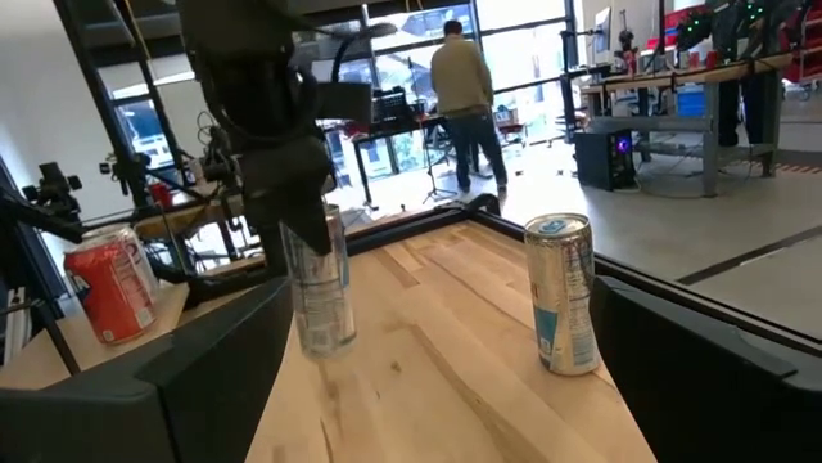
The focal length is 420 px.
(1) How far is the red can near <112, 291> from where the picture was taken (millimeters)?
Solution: 485 millimeters
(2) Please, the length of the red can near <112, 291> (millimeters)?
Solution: 125 millimeters
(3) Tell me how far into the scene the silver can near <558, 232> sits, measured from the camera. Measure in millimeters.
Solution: 327 millimeters
